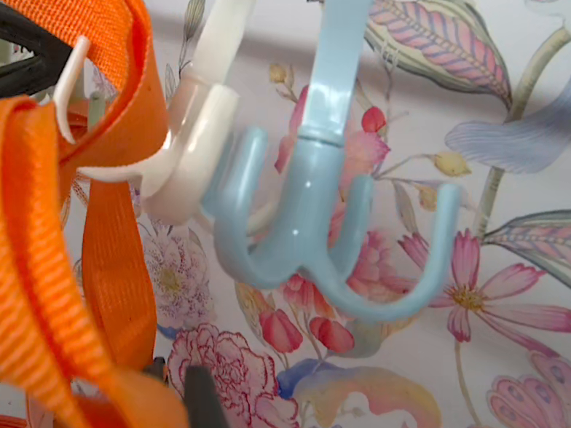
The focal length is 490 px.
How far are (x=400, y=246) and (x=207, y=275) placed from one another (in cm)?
20.2

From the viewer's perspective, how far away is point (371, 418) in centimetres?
46.4

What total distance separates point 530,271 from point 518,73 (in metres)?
0.12

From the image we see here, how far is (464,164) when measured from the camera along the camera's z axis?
37.6cm

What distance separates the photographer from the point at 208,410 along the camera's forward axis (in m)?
0.09

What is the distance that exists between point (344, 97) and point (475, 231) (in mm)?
261

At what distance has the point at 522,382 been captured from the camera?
1.312 ft

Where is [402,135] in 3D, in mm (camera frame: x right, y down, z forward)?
(82, -58, 390)

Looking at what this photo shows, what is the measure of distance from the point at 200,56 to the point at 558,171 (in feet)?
0.93

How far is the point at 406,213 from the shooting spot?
1.327ft

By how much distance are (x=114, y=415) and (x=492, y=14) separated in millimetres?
348

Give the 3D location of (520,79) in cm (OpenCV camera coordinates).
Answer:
(14.5, -8.4, 34.7)

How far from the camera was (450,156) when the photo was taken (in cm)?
37.8

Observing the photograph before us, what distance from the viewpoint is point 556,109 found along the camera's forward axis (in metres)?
0.34

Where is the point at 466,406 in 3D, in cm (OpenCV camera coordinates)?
(12.1, 12.3, 42.3)

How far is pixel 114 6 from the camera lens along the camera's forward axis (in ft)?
0.37

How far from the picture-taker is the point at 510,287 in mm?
385
